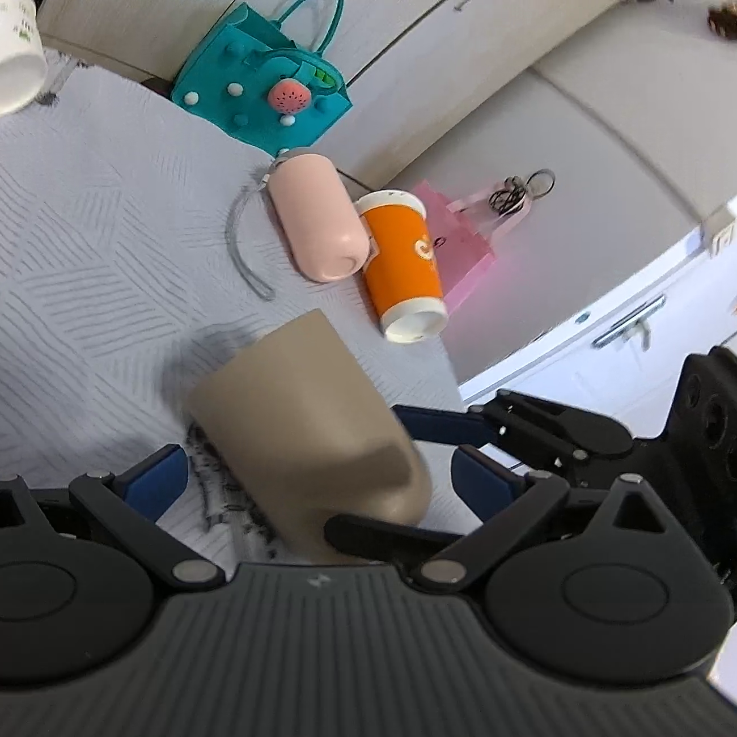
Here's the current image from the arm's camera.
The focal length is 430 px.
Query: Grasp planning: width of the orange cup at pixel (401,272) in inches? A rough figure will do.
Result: Around 3 inches, I'd say.
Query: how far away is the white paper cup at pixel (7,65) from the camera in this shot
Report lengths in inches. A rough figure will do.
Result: Somewhere near 6 inches.
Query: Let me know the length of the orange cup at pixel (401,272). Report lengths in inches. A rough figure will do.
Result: I'd guess 6 inches.
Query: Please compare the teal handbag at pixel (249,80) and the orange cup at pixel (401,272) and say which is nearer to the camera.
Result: The orange cup is the nearer one.
